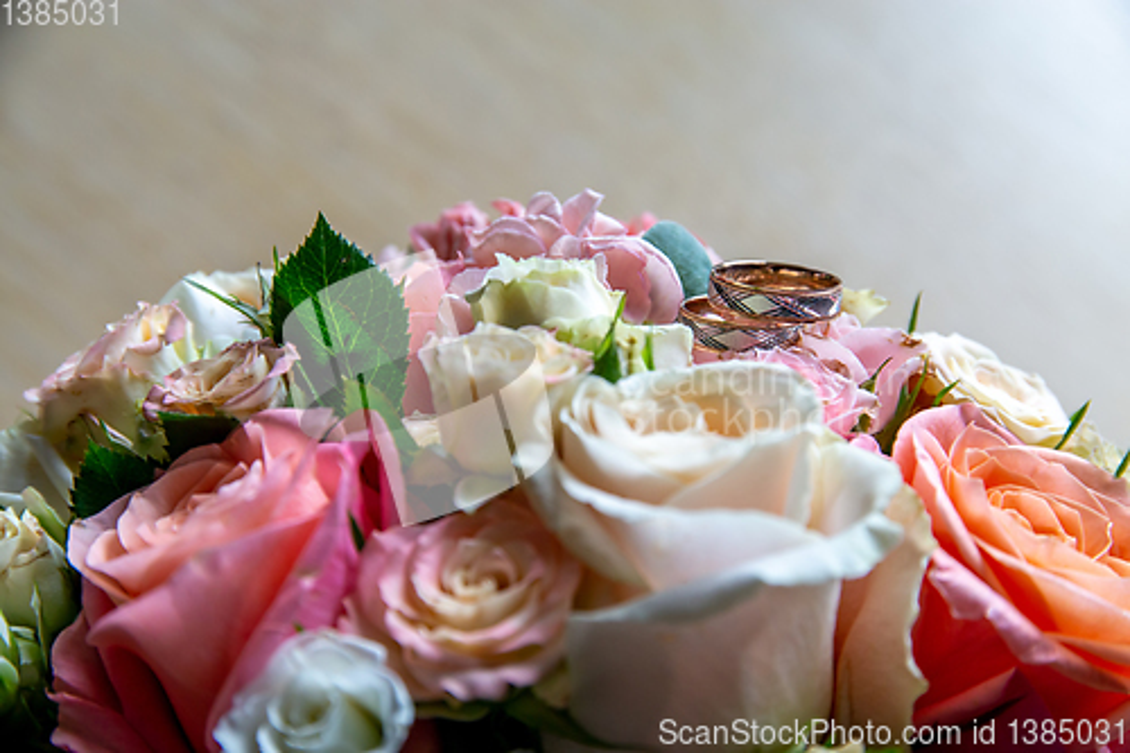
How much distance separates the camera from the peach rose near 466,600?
4.5 in

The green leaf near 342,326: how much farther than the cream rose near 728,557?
1.7 in

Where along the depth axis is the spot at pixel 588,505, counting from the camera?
4.6 in

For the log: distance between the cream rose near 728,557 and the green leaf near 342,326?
3.1 in

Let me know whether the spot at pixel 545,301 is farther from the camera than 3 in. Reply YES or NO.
YES

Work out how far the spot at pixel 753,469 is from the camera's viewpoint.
4.5 in

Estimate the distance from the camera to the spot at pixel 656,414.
4.8 in

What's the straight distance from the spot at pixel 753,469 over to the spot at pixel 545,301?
1.9 in

